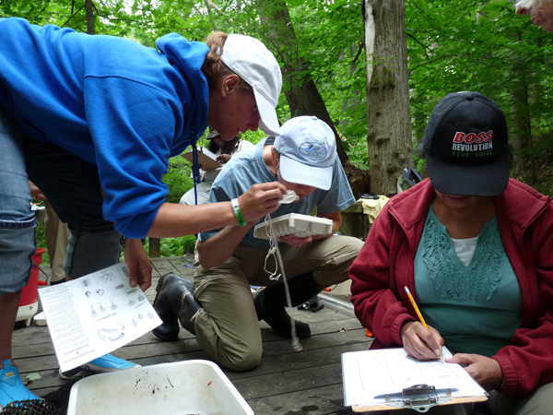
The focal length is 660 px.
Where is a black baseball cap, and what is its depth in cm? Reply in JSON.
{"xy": [467, 146], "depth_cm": 118.9}
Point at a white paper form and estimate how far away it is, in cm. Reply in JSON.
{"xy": [399, 375], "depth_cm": 114.3}
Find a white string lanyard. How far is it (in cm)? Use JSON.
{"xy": [284, 279], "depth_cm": 168.9}
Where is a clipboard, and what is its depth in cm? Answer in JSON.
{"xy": [417, 399], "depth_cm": 106.4}
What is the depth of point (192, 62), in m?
1.220
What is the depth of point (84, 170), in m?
1.418
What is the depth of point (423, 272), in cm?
127.6
